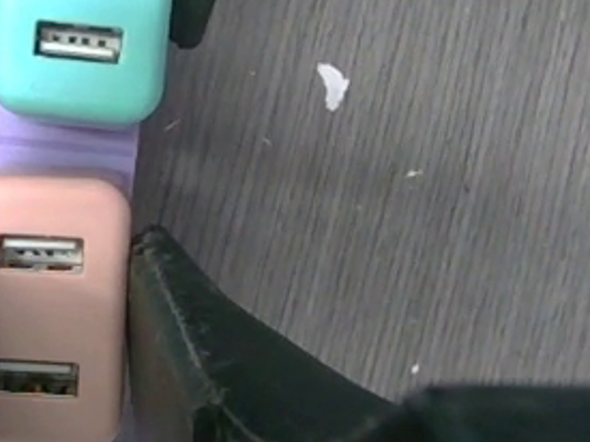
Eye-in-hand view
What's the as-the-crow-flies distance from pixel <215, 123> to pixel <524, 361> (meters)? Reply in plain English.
Between pixel <215, 123> and pixel <524, 361>, the distance is 0.090 m.
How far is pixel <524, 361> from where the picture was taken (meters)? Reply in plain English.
The estimated depth of pixel <524, 361> from the camera is 0.236 m.
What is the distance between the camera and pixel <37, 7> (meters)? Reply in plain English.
The picture puts pixel <37, 7> at a depth of 0.125 m.
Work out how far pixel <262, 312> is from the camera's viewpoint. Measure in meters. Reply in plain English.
The z-distance from the camera to pixel <262, 312> is 0.219 m.
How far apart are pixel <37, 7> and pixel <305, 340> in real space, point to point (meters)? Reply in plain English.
Pixel <305, 340> lies at a distance from pixel <37, 7> of about 0.119 m.
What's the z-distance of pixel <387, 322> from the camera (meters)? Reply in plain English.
Along the camera's viewing axis, pixel <387, 322> is 0.227 m out.
